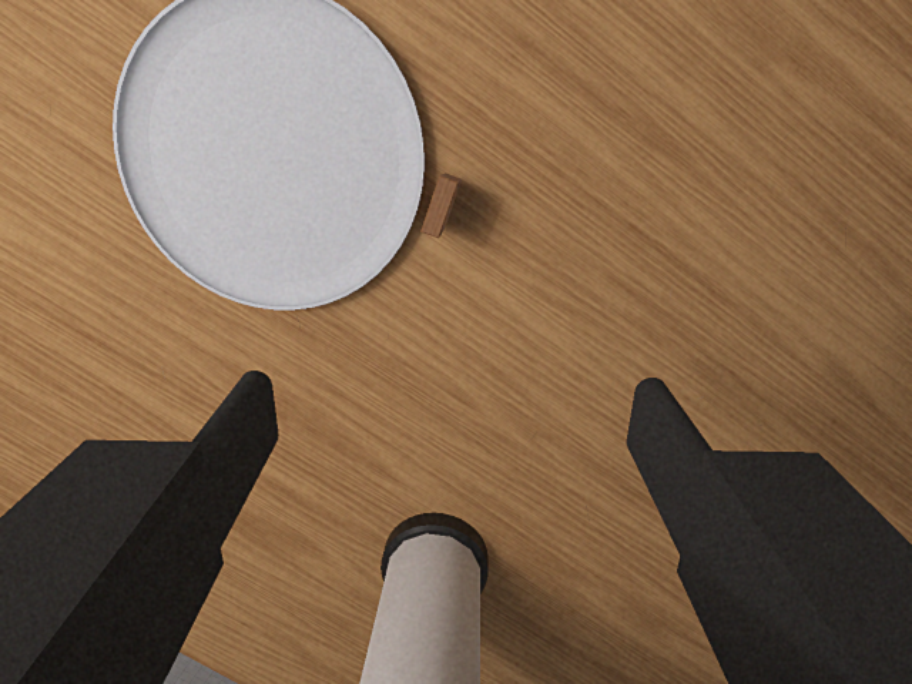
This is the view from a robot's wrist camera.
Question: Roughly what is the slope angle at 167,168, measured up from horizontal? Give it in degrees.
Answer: About 0 deg.

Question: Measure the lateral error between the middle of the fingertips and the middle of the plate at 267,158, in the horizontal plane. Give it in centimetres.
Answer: About 14.6 cm.

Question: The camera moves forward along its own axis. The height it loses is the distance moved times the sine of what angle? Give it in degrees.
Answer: About 72 deg.

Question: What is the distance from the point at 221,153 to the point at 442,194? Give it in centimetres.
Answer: About 16.5 cm.

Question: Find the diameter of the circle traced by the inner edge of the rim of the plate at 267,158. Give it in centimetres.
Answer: About 20.4 cm.

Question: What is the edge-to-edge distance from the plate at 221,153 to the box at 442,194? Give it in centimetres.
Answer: About 1.0 cm.

